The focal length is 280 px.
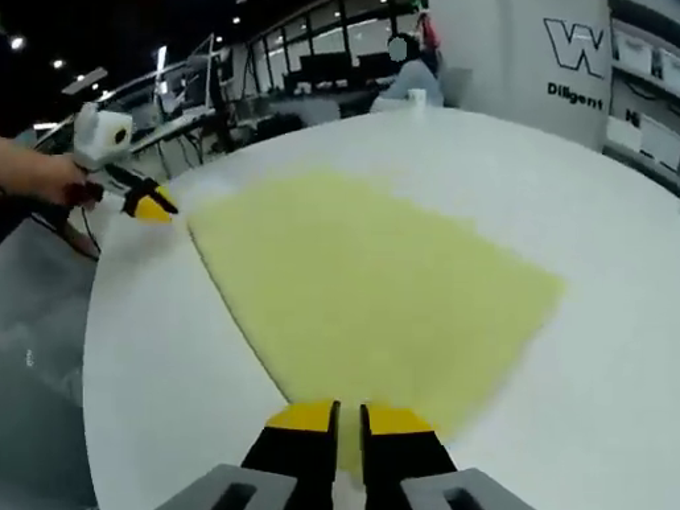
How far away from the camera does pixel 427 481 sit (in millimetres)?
47

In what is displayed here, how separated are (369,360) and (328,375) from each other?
1.05 inches

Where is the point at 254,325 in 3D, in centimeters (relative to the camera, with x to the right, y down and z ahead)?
(-6.4, 5.2, 19.8)

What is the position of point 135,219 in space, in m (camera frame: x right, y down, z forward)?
(-0.397, -0.075, 0.435)

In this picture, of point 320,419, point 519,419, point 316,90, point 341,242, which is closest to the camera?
point 320,419

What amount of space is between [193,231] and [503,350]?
0.368m

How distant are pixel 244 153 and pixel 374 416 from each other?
67.5 cm

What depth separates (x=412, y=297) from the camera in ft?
0.650

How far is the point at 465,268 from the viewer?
0.215 meters

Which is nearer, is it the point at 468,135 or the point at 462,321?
the point at 462,321

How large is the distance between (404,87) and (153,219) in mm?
2088

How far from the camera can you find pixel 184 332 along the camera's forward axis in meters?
0.200

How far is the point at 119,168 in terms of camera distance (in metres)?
0.266

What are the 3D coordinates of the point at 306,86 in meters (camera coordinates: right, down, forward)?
(-0.318, -1.632, 2.340)

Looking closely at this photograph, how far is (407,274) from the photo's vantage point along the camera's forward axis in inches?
8.65

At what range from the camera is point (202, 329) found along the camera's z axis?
0.658ft

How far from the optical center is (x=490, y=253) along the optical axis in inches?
9.05

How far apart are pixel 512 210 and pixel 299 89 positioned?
269.5 centimetres

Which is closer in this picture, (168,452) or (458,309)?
(168,452)

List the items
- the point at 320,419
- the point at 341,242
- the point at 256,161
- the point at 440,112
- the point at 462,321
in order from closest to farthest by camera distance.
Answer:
1. the point at 320,419
2. the point at 462,321
3. the point at 341,242
4. the point at 256,161
5. the point at 440,112

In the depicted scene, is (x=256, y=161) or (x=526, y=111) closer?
(x=256, y=161)

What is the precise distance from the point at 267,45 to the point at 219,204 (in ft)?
20.940

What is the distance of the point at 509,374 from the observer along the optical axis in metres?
0.135
